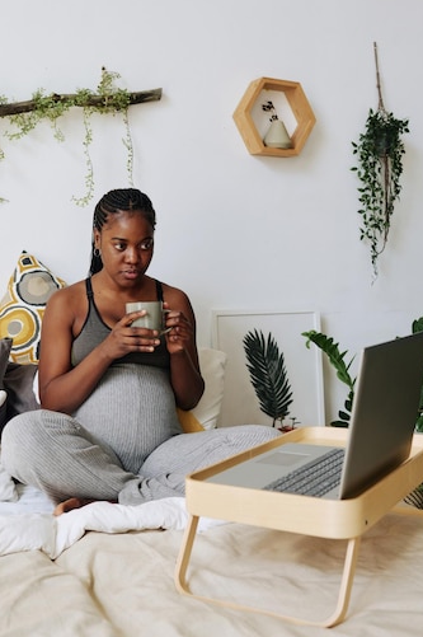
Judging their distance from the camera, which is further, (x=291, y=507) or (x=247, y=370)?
(x=247, y=370)

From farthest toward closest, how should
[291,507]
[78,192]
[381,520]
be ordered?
1. [78,192]
2. [381,520]
3. [291,507]

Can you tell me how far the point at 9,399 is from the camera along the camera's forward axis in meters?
2.39

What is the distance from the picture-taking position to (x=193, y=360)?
2472 millimetres

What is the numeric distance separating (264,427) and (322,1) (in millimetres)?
1951

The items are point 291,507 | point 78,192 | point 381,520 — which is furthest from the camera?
point 78,192

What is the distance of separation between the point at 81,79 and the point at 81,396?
3.99ft

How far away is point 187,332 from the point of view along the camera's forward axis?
2328mm

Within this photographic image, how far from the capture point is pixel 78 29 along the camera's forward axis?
2844 mm

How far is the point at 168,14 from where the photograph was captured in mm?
2985

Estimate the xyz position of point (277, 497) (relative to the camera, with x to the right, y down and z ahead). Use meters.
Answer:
(0.10, 0.28, 1.28)

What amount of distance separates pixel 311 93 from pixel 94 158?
0.96m

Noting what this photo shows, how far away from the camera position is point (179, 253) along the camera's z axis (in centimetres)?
303

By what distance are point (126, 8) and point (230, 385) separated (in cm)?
143

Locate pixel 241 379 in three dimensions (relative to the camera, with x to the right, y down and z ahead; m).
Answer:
(0.12, 0.23, 3.15)

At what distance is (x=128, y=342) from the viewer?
210 centimetres

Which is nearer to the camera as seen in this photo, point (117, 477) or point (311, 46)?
point (117, 477)

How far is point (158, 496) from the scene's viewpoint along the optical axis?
1978mm

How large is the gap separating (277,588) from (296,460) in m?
0.26

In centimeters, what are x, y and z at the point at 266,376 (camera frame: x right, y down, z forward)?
(21, 22, 310)

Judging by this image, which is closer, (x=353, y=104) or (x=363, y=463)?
(x=363, y=463)

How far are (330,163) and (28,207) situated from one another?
1.24 metres

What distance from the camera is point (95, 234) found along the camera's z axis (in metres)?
2.44
